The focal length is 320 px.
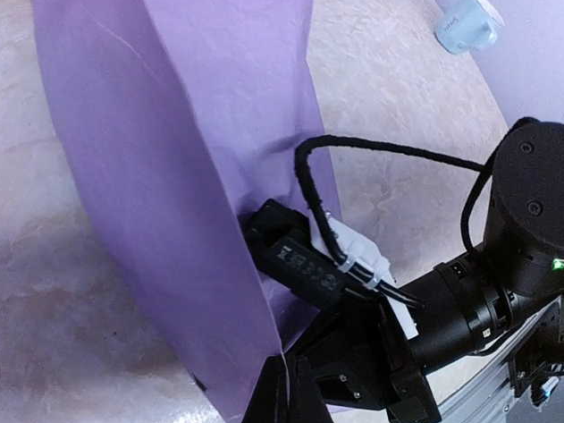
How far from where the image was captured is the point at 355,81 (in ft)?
1.038

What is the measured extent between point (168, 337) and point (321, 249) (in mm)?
120

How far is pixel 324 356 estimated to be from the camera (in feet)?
0.505

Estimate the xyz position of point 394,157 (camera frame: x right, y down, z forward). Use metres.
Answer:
(0.114, -0.054, 0.303)

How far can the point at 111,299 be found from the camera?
177mm

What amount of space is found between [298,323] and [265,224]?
0.094 m

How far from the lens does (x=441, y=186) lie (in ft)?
1.055

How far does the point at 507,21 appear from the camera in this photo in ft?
1.462

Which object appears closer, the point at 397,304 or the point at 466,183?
the point at 397,304

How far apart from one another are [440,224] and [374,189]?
91 millimetres

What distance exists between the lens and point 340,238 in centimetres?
12.7

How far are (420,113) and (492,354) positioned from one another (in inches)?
11.95

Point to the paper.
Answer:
(155, 159)

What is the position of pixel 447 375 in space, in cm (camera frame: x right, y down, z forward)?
(16.5, 16.3, 25.6)

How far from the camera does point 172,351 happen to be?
0.183m

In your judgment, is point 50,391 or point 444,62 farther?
point 444,62

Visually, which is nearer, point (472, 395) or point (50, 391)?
point (50, 391)

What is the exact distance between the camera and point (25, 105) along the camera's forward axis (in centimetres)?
18.3
